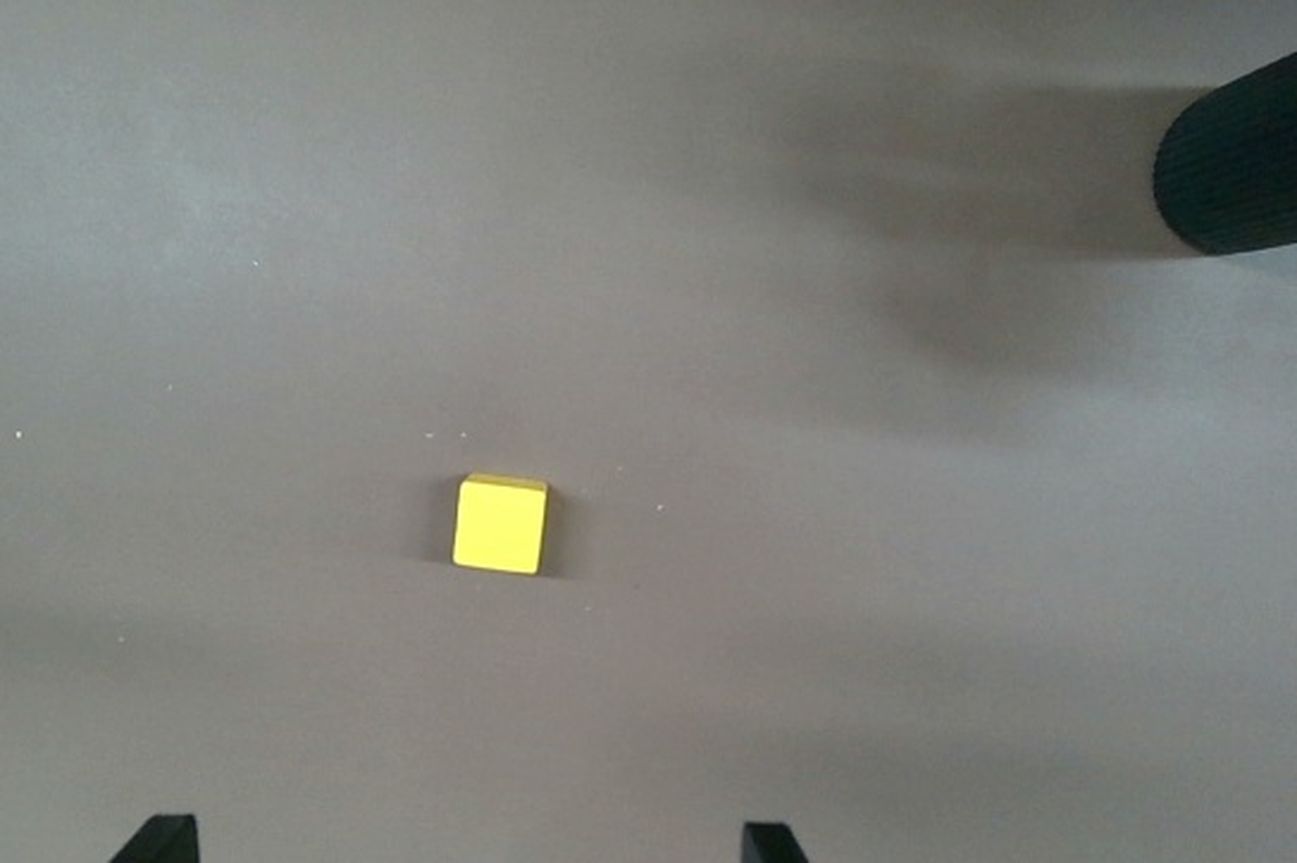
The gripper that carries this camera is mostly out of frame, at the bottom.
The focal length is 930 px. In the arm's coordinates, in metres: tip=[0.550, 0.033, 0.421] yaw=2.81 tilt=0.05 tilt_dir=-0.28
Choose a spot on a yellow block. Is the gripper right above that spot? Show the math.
Yellow block: pixel (499, 528)
Where the gripper would land: (550, 522)
Gap right in the picture ≈ -0.028 m
Gap up in the picture ≈ 0.004 m
Picture right, in the arm's axes = (cos(yaw), sin(yaw)) = (cos(2.81), sin(2.81)) = (-0.946, 0.326)
Picture up, in the arm's axes = (-sin(yaw), cos(yaw)) = (-0.326, -0.946)
Move = gap right × picture right + gap up × picture up = -0.028 × (-0.946, 0.326) + 0.004 × (-0.326, -0.946) = (0.025, -0.013) m
New position = tip + move = (0.550, 0.033) + (0.025, -0.013) = (0.575, 0.020) m
Length of the move = √(0.025² + (-0.013)²) = 0.028 m
Lined up (within 0.02 m)? 0.028 ≥ 0.02, so no
